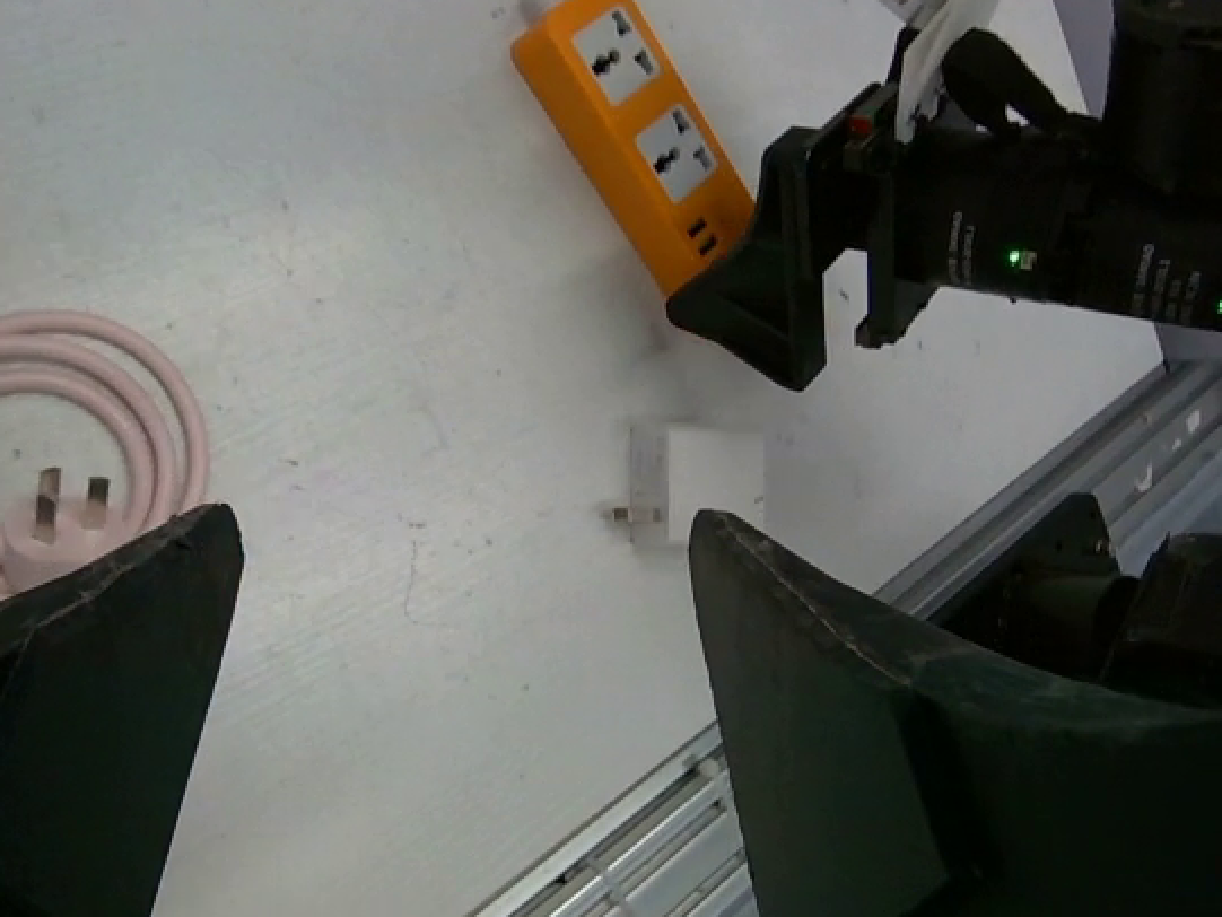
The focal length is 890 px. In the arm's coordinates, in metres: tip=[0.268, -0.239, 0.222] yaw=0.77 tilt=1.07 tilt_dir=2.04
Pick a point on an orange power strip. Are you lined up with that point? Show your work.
Orange power strip: pixel (592, 59)
Going straight down, the gripper lands at: (220, 528)
Offset right in the picture: about 0.138 m
Offset up in the picture: about 0.199 m
Picture right, in the arm's axes = (cos(yaw), sin(yaw)) = (cos(0.77), sin(0.77)) = (0.718, 0.696)
Picture up, in the arm's axes = (-sin(yaw), cos(yaw)) = (-0.696, 0.718)
Move = offset right * picture right + offset up * picture up = 0.138 * (0.718, 0.696) + 0.199 * (-0.696, 0.718) = (-0.039, 0.239) m
New position = tip + move = (0.268, -0.239) + (-0.039, 0.239) = (0.229, 0.000) m
Distance to move = sqrt((-0.039)^2 + 0.239^2) = 0.242 m
Lined up (within 0.02 m)? 0.242 >= 0.02, so no
